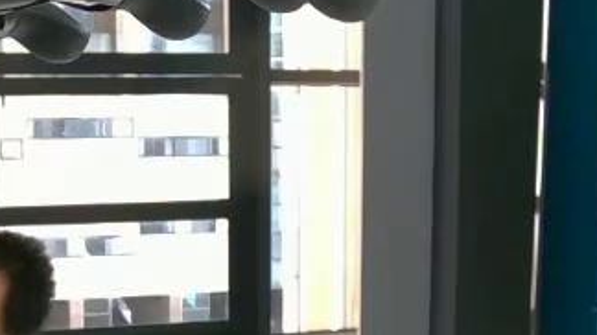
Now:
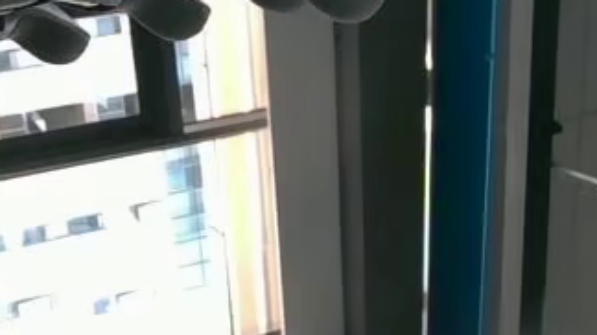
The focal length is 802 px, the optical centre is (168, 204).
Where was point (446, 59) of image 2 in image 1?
[551, 301]
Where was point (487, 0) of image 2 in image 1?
[595, 251]
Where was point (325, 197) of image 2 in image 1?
out of view
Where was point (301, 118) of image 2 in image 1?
out of view
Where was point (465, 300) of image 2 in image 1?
out of view
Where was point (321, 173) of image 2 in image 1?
out of view
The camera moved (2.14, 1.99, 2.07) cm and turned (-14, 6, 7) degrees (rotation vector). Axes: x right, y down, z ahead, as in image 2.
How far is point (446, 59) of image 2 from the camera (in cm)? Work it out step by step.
Match in image 1: (551, 301)
Lens distortion: small
Corrected for the turn = (551, 301) rotated by (14, -6, -7) degrees = (451, 64)
Disparity in x = 451 − 446 = 5 px, too small to triangulate
Estimated depth ≈ 180.5 cm
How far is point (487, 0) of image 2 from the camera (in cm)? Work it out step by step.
Match in image 1: (595, 251)
Lens distortion: small
Corrected for the turn = (595, 251) rotated by (14, -6, -7) degrees = (491, 9)
Disparity in y = 9 − 0 = 9 px, too small to triangulate
Estimated depth ≈ 174.9 cm
